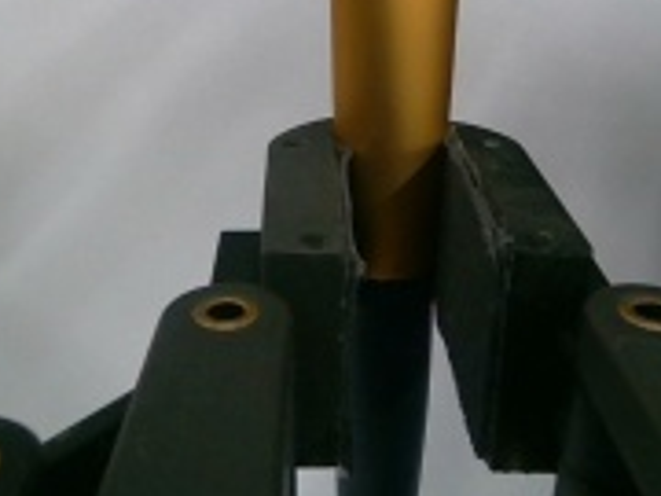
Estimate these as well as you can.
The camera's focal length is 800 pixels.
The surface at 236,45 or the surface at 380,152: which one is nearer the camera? the surface at 380,152
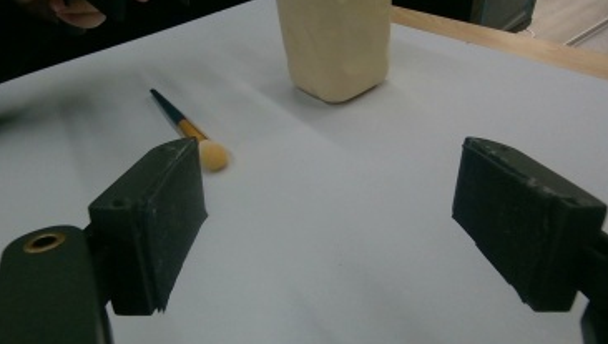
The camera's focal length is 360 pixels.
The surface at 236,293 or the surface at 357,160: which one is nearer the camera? the surface at 236,293
